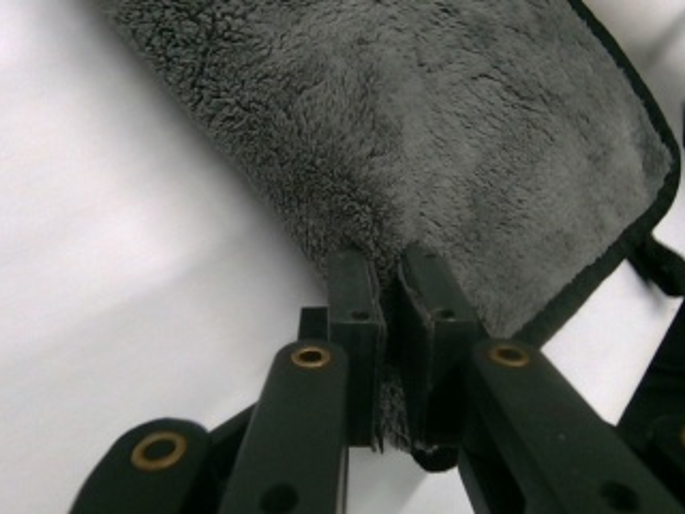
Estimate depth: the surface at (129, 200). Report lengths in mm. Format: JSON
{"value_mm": 122}
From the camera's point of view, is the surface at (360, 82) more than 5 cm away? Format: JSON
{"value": true}
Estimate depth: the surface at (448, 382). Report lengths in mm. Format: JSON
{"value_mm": 75}
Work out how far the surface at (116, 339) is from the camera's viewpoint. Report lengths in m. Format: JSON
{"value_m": 0.109}
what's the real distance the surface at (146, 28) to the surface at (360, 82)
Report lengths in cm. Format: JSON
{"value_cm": 5.6}
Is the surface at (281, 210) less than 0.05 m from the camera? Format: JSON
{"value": false}
